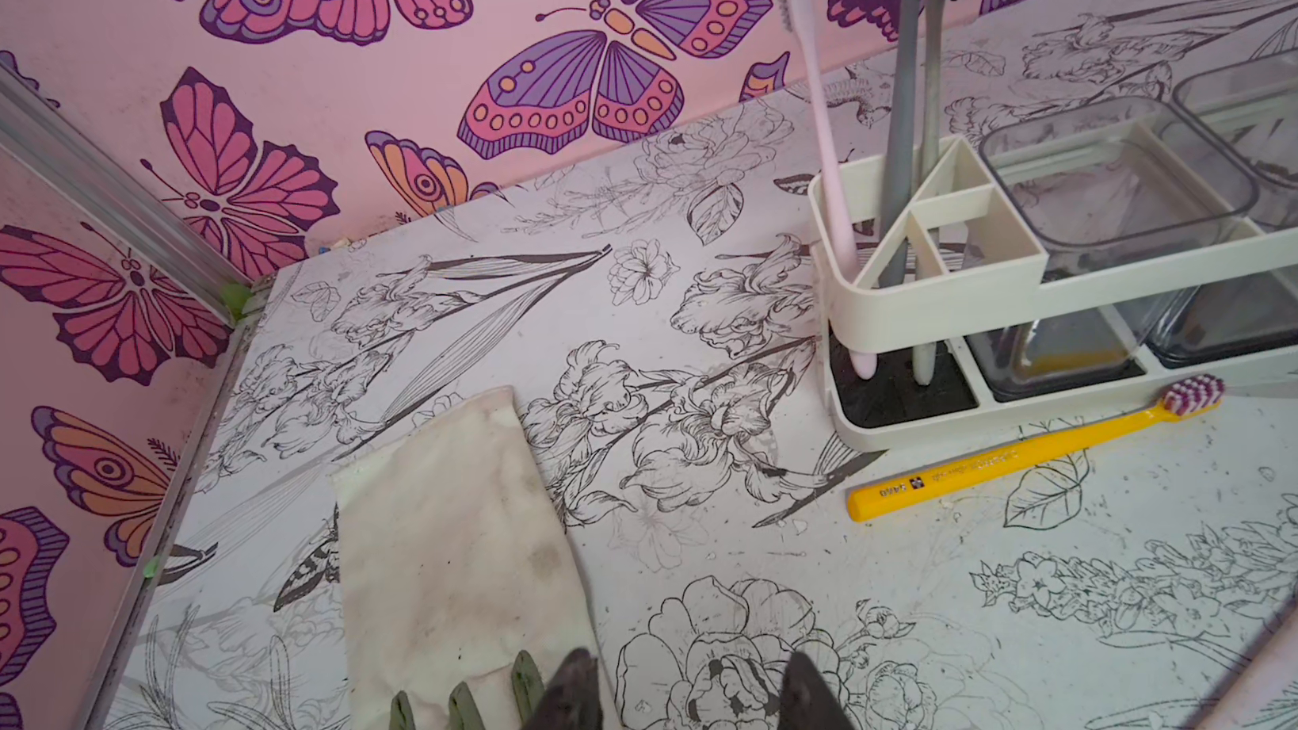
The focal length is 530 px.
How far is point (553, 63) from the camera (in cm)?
47.7
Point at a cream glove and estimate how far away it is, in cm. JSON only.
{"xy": [448, 556], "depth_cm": 29.5}
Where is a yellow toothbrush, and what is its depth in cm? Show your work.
Pixel: (1025, 455)
Edge pixels: (848, 511), (1224, 386)
Span in the image = sqrt((1224 - 848)**2 + (511 - 386)**2) = 396 px
Actual span ~ 18.0 cm
Depth = focal length * actual span / span in the image = 530 * 18.0 / 396 = 24.1 cm
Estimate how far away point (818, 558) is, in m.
0.263
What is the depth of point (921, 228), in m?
0.211
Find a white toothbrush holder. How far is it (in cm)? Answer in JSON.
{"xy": [1105, 261], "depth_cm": 20.2}
